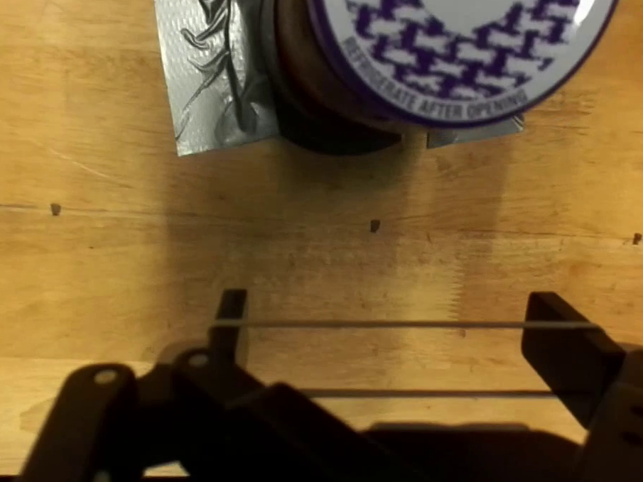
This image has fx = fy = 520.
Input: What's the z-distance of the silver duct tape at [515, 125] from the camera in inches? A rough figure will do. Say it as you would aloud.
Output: ten inches
